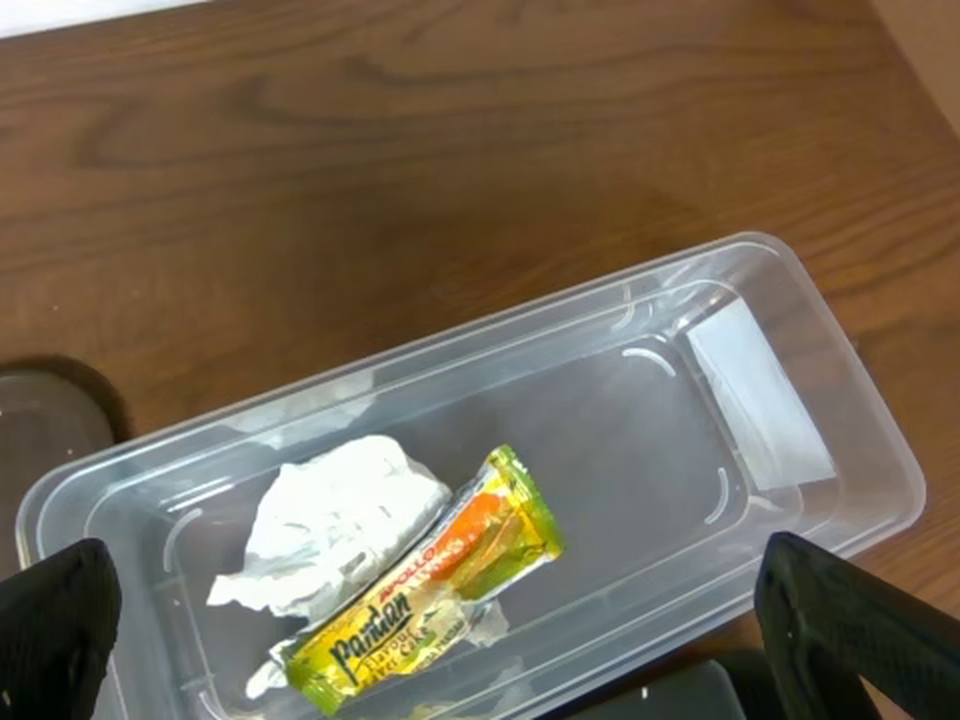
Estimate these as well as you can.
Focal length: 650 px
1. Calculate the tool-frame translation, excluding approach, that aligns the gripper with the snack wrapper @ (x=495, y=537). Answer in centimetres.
Right 3.0 centimetres, down 11.7 centimetres.
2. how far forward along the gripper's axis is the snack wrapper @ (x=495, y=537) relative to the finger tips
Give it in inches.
Approximately 6.0 inches.
